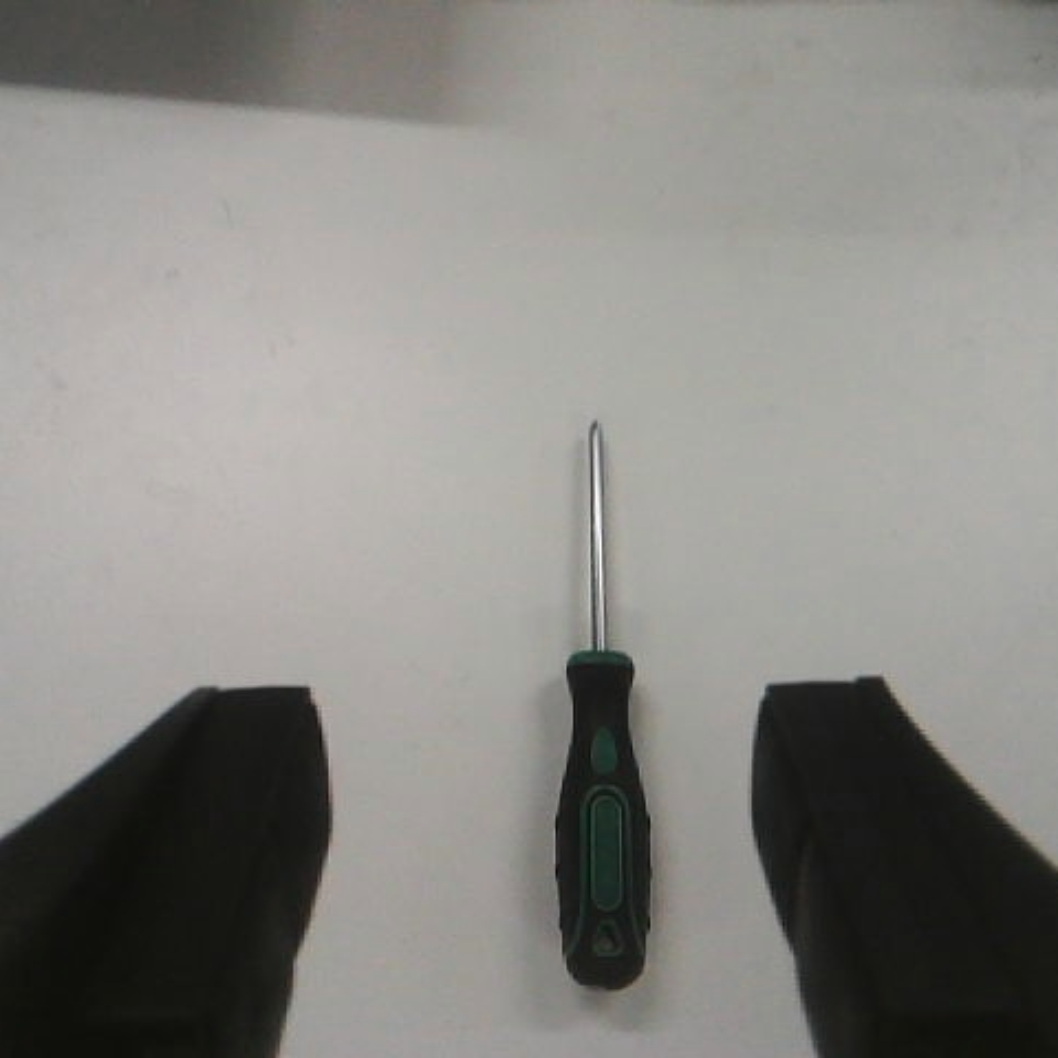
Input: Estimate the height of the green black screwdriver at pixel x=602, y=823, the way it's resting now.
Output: 3.9 centimetres.
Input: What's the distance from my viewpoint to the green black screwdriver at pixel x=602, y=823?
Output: 35.7 centimetres.
